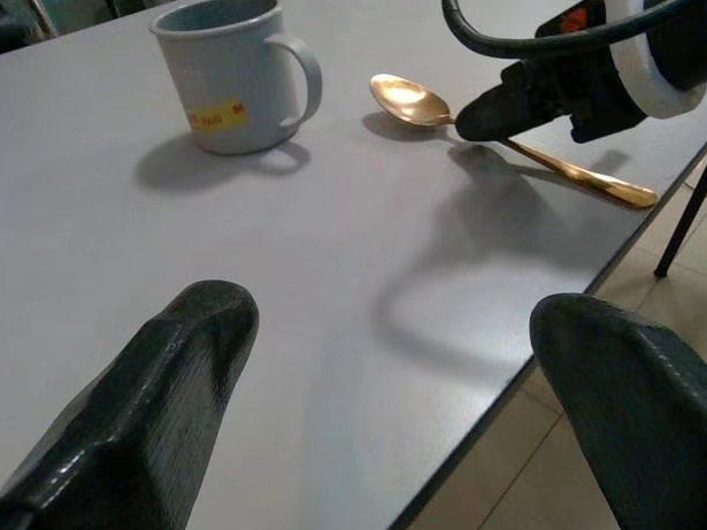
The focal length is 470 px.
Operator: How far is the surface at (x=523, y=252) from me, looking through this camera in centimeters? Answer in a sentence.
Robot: The surface at (x=523, y=252) has a depth from the camera of 20.7 cm.
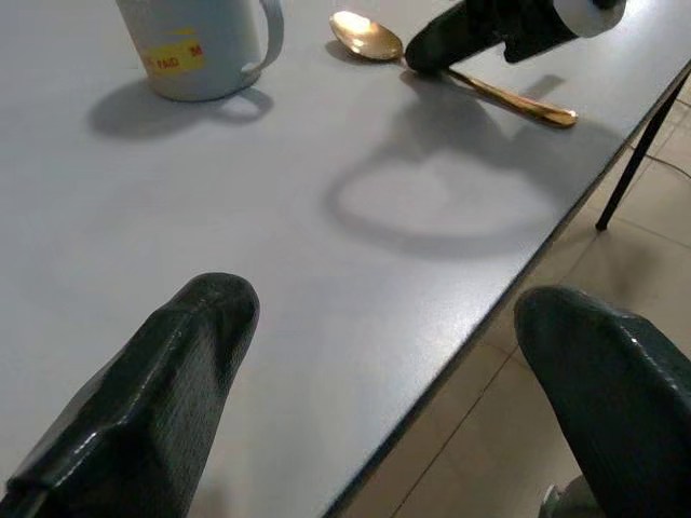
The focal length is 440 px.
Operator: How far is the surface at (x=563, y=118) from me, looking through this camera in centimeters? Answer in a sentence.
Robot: The surface at (x=563, y=118) has a depth from the camera of 23.2 cm.
